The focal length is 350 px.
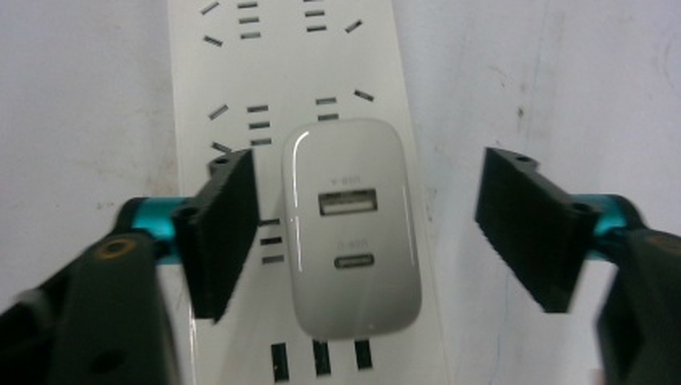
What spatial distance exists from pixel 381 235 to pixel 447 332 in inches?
3.81

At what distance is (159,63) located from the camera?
16.0 cm

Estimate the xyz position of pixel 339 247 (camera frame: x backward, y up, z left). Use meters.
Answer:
(-0.074, -0.012, 0.000)

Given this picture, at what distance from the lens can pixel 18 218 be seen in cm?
14.8

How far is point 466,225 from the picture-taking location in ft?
0.509

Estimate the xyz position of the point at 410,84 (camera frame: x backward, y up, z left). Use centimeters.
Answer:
(-16.3, 5.0, -3.3)

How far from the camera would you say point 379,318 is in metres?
0.073

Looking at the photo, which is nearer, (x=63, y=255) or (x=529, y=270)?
(x=529, y=270)

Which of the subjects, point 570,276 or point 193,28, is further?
point 193,28

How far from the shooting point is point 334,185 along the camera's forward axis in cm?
7.6

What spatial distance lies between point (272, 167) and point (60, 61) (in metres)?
0.120

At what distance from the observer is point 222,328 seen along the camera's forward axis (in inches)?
4.62

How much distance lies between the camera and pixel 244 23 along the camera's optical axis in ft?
0.435

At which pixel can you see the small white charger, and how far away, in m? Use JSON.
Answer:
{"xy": [350, 228], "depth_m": 0.075}

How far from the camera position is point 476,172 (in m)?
0.159

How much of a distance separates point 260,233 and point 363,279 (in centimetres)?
5.9

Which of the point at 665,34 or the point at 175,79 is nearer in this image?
the point at 175,79

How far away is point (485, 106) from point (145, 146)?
156mm
